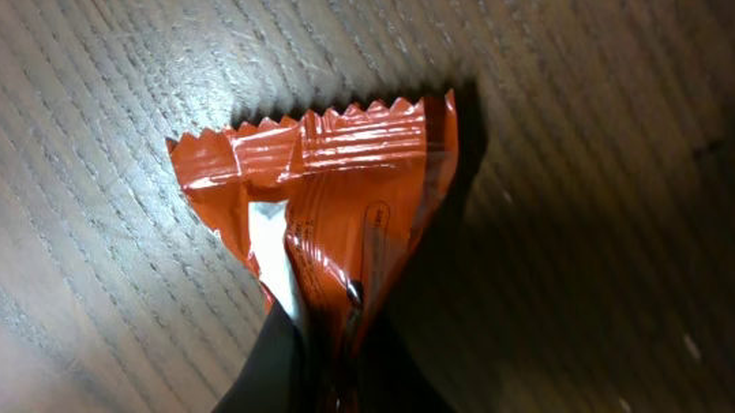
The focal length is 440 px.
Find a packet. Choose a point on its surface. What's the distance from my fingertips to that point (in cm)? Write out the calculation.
Where the fingertips would meet: at (319, 328), depth ≈ 9.5 cm
Packet: at (317, 188), depth ≈ 7.9 cm
Forward = object depth − fingertip depth = 7.9 − 9.5 = -1.6 cm
Right of the fingertips ≈ 0.0 cm
Down from the fingertips ≈ -3.1 cm
Straight-line distance = √(forward² + right² + down²) = √((-1.6)² + 0.0² + (-3.1)²) = 3.5 cm
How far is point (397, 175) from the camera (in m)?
0.077
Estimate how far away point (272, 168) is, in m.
0.083
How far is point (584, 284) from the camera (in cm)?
8.2
